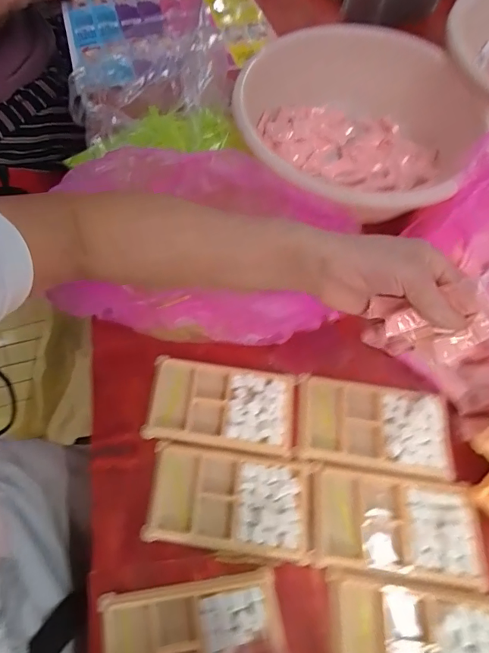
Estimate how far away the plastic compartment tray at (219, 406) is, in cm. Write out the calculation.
Endpoints: (150, 396), (293, 416)
Real size ≈ 13.8 cm
Apparent size = √((293 - 150)² + (416 - 396)²) = 144 px
Focal length ≈ 440 px
Depth = focal length · real size / apparent size = 440 · 13.8 / 144 = 42.2 cm
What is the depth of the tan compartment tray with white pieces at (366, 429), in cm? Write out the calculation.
Endpoints: (296, 419), (450, 441)
Real size ≈ 14.5 cm
Apparent size = √((450 - 296)² + (441 - 419)²) = 156 px
Depth = focal length · real size / apparent size = 440 · 14.5 / 156 = 40.9 cm
